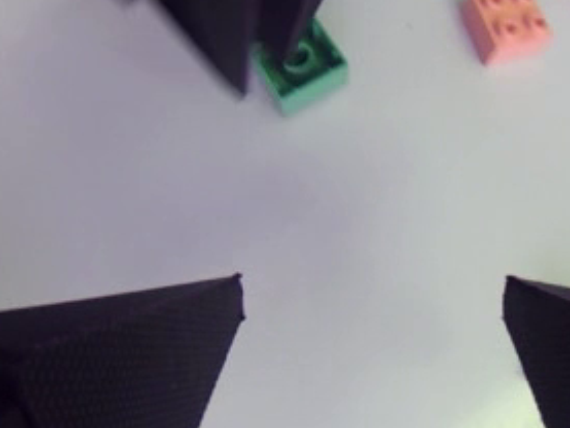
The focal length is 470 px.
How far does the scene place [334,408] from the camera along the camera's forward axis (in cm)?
17.9

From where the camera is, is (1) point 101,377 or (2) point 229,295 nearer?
(1) point 101,377

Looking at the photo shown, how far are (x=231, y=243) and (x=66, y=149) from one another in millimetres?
95

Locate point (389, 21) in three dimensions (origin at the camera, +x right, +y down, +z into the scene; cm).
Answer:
(4.7, -8.9, 20.1)

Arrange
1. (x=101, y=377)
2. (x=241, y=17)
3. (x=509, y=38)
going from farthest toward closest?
(x=509, y=38) → (x=241, y=17) → (x=101, y=377)

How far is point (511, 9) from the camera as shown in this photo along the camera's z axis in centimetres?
17.6

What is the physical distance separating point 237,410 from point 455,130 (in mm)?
151

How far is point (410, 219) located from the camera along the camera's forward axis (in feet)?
0.61

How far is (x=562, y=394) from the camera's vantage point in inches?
3.13

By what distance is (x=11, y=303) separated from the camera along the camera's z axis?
201 millimetres

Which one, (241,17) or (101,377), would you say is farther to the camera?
(241,17)

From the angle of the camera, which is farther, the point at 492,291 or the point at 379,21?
the point at 379,21

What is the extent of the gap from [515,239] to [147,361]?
6.24 inches

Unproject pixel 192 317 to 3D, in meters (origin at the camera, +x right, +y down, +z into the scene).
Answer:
(-0.019, 0.021, 0.094)

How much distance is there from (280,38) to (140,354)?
10.9 centimetres

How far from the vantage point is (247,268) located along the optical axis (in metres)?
0.19

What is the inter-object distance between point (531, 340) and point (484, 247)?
9.1 centimetres

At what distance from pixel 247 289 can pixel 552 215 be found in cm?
13.3

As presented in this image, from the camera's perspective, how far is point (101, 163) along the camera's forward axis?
0.21 m

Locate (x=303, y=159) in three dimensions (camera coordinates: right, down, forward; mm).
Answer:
(8, -23, 195)

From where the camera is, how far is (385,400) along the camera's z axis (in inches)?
6.96

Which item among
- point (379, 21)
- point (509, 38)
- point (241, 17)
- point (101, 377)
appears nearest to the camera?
point (101, 377)

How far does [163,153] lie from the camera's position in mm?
203
